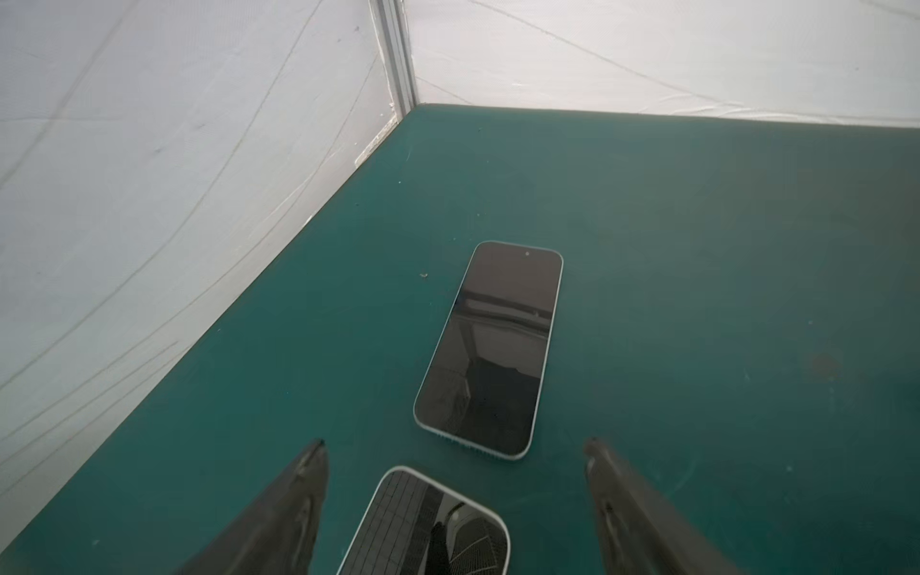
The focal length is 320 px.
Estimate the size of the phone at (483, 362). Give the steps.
True span ≈ 15.0 cm
Edges: (468, 446), (506, 243)
Span in pixels = √((506 - 468)² + (446 - 243)²) = 207 px
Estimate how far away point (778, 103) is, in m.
0.35
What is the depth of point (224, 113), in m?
0.28
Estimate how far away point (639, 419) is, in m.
0.18
